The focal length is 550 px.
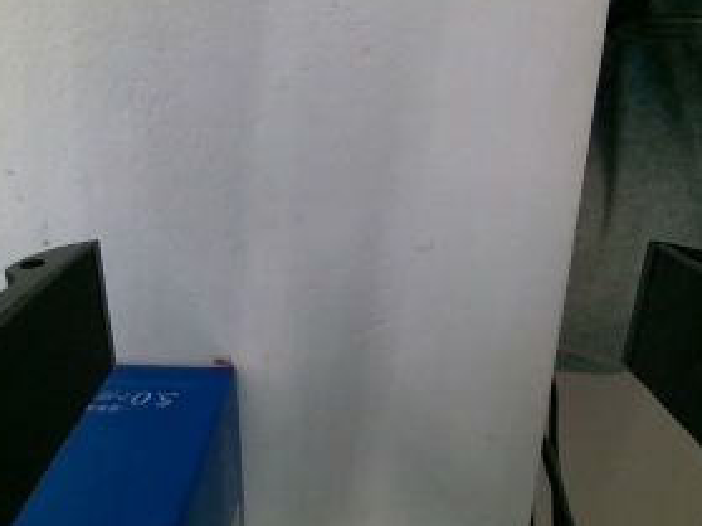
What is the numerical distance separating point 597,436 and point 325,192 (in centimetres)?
86.7

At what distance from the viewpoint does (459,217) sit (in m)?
0.227

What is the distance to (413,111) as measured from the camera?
21.4cm

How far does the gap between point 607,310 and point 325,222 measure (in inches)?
8.40

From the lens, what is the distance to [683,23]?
32.6 cm

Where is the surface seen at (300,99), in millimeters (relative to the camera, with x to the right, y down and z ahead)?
(-20, -64, 211)

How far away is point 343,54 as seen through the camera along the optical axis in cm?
20.7

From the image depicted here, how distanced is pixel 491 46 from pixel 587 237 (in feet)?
0.570

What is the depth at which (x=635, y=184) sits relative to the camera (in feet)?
1.120

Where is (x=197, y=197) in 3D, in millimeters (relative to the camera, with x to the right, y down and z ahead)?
(-63, -27, 221)

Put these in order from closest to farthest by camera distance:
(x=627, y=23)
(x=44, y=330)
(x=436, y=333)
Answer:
(x=44, y=330) < (x=436, y=333) < (x=627, y=23)

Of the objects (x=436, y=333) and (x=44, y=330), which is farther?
(x=436, y=333)

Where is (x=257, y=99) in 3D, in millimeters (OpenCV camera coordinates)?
(-37, -64, 211)

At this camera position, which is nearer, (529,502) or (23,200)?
(23,200)

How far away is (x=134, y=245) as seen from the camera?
0.227 m

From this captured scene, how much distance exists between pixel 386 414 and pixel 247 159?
0.425ft

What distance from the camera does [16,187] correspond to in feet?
0.715

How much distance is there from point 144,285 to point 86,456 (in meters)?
0.074

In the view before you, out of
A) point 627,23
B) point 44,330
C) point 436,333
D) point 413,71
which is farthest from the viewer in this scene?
point 627,23

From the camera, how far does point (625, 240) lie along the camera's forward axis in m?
0.340

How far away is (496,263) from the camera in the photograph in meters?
0.233

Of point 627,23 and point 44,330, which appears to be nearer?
point 44,330

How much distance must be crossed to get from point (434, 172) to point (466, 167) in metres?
0.013
